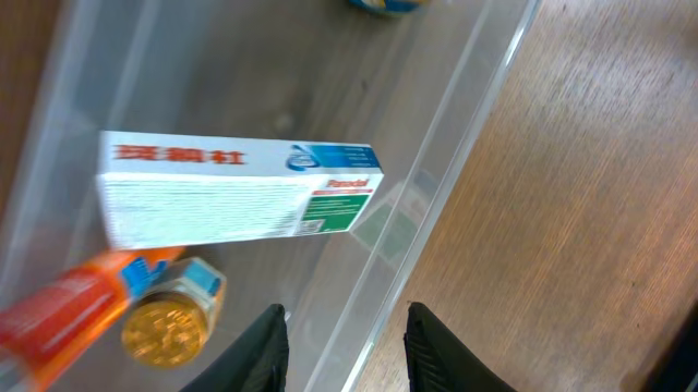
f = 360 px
Prompt: If I tell the robot to shift its gripper leftward in the camera frame, will that help it reach the gold lid?
A. no
B. yes
Response: B

Prompt: First claim: the orange tube is nearer the camera than the gold lid. Second claim: the gold lid is nearer the camera than the orange tube. Which is true, the first claim or the second claim?
A. the first claim
B. the second claim
Response: A

Prompt: Which direction, right or left, in the camera's frame, would you tell someone to slide the orange tube so it sits level with the gripper side to side?
A. right
B. left
Response: A

Prompt: What sign is the orange tube's horizontal offset from centre if rightward counts as positive, negative or positive?
A. negative
B. positive
Response: A

